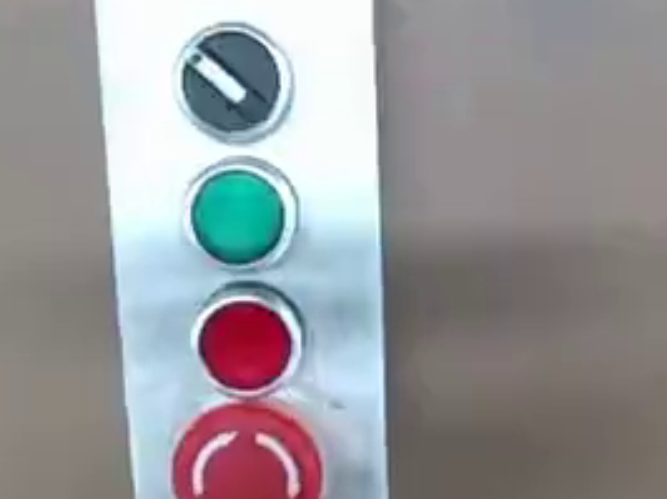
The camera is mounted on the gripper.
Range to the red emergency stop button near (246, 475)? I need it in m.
0.247m
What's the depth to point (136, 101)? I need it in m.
0.250m
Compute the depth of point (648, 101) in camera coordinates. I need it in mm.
313mm
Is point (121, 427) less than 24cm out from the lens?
no
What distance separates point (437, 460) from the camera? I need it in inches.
13.1in
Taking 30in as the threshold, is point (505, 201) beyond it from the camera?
no
